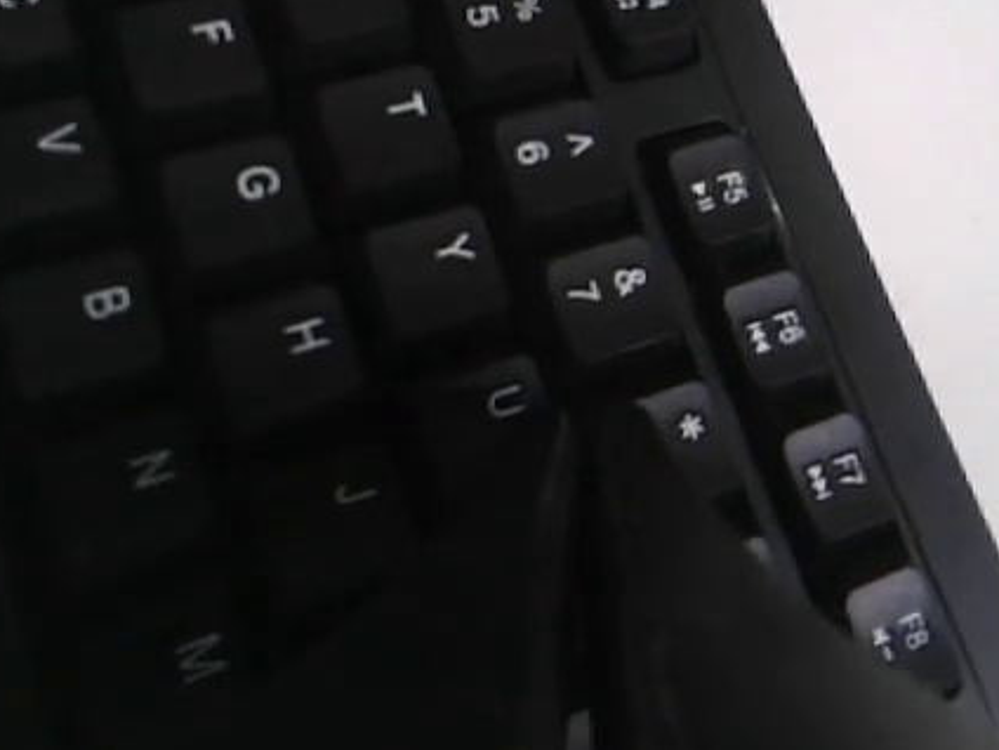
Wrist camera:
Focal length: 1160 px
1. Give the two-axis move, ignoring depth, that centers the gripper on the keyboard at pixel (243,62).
left by 39 mm and up by 44 mm
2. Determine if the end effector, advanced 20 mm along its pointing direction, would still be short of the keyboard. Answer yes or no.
yes
